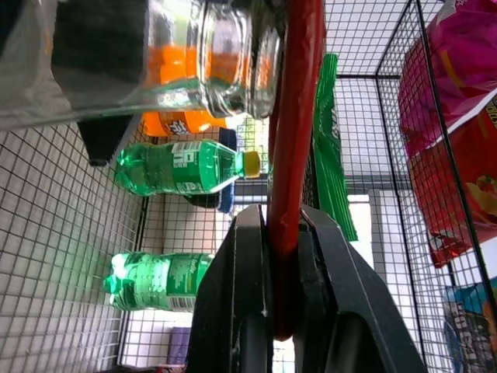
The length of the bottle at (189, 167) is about 6 in.
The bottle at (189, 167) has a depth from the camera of 12 in.
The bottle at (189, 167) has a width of 2 in.
